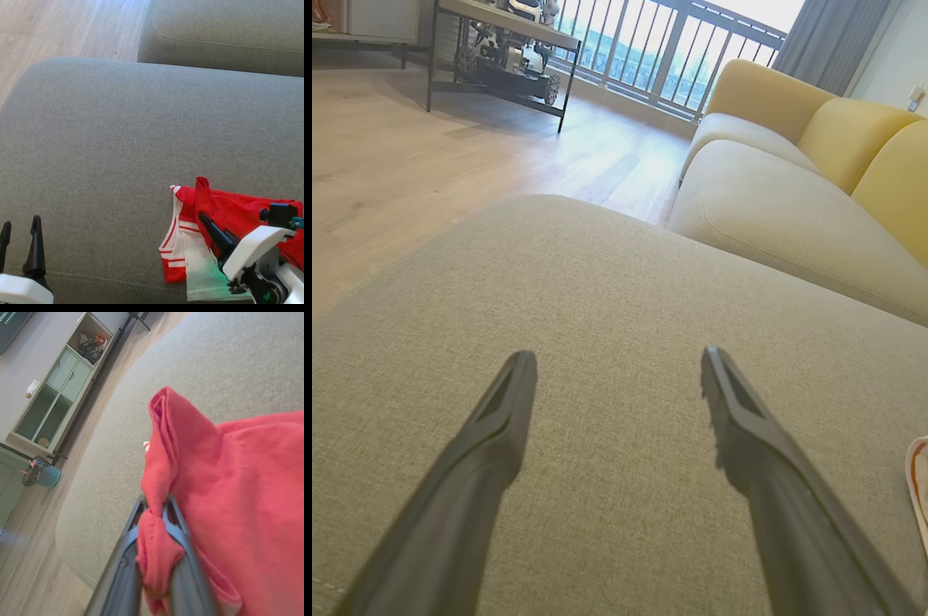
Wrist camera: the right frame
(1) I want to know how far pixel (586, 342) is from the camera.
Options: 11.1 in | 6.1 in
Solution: 11.1 in
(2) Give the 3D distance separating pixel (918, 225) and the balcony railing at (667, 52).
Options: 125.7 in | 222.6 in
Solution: 125.7 in
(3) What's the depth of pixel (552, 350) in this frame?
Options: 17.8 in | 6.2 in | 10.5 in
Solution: 10.5 in
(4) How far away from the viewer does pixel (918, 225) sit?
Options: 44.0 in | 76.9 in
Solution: 44.0 in
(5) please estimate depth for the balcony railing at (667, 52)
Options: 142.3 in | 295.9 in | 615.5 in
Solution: 142.3 in
